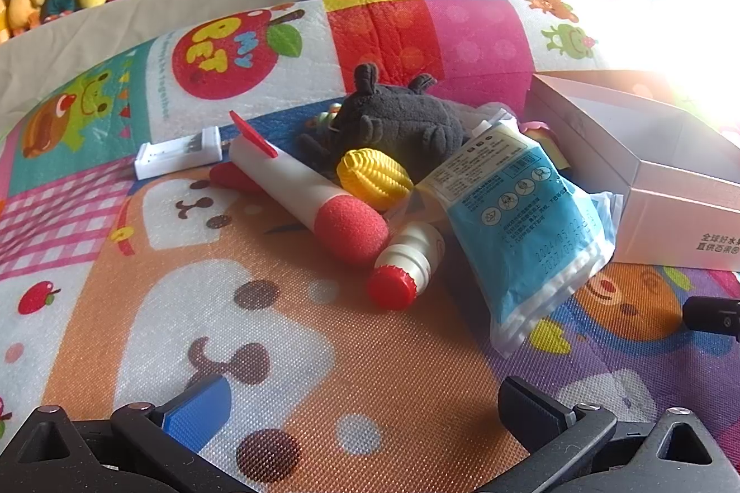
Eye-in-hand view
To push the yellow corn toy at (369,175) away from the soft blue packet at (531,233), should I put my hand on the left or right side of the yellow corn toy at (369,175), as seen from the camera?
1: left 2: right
2
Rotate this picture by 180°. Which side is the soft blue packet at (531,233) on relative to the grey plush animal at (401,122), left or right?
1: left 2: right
1
